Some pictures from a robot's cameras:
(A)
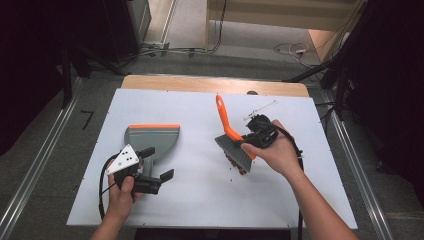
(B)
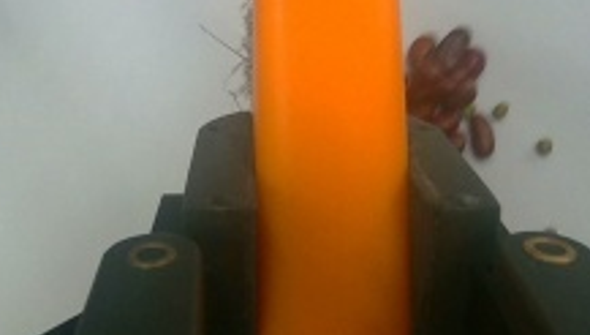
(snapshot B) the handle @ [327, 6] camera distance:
7.2 cm.
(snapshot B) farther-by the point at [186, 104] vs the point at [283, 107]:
15.2 cm.
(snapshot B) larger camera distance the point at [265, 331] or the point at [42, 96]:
The point at [42, 96].
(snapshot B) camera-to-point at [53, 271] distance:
21.8 cm.
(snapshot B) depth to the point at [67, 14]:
24.3 cm.
